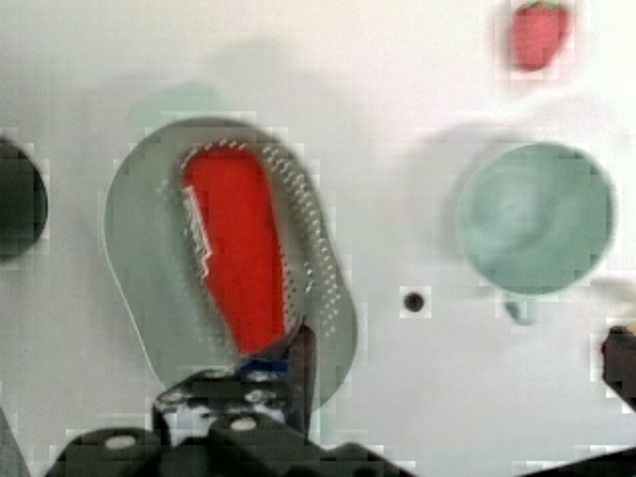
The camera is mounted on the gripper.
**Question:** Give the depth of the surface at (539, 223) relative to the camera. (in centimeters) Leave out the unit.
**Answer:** 51.6

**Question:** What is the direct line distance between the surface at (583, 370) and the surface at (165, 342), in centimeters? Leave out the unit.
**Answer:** 35.9

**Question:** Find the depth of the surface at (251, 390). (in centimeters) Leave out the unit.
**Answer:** 11.9

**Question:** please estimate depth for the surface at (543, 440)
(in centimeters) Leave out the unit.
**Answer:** 52.5

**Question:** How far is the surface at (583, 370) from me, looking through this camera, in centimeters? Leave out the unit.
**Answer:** 52.4

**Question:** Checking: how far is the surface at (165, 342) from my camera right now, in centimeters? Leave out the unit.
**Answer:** 52.8

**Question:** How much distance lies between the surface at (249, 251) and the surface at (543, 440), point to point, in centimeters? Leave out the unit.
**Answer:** 29.9

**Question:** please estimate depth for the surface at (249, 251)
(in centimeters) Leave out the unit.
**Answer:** 50.3

